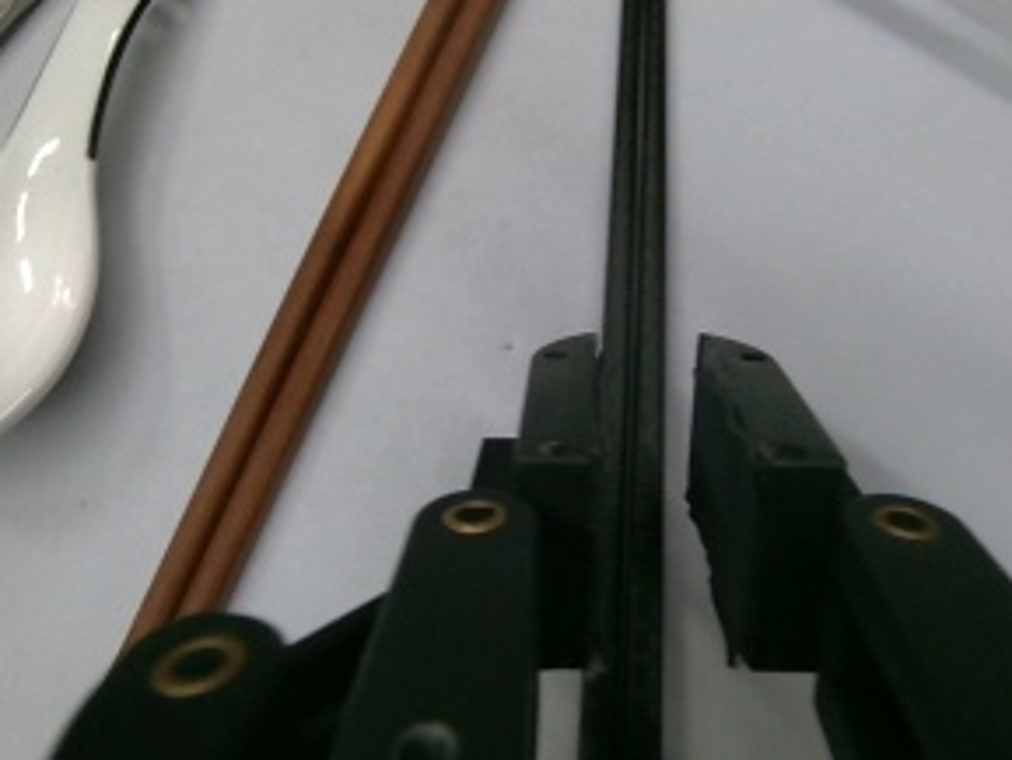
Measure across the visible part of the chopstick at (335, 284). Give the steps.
Actual span: about 1.4 cm
Edges: (300, 268), (367, 299)
Span in the image = sqrt((367 - 300)^2 + (299 - 268)^2) = 74 px
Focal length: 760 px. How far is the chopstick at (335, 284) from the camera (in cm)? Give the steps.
Depth = focal length * actual span / span in the image = 760 * 1.4 / 74 = 14.4 cm
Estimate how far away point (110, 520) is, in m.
0.131
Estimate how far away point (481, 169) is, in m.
0.153
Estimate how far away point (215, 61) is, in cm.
16.8
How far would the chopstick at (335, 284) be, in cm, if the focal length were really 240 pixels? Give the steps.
Depth = focal length * actual span / span in the image = 240 * 1.4 / 74 = 4.5 cm
